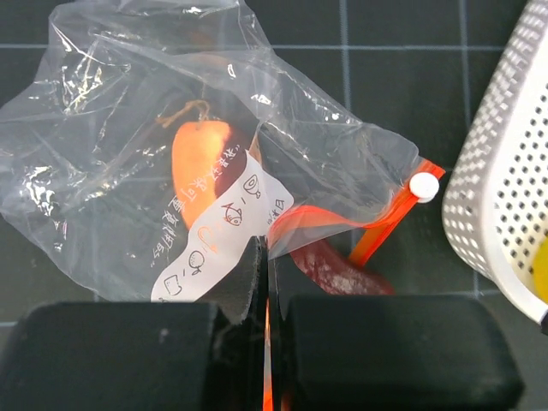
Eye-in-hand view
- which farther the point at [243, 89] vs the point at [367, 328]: The point at [243, 89]
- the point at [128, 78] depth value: 26 cm
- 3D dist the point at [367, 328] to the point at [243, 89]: 26 cm
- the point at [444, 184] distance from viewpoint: 29 cm
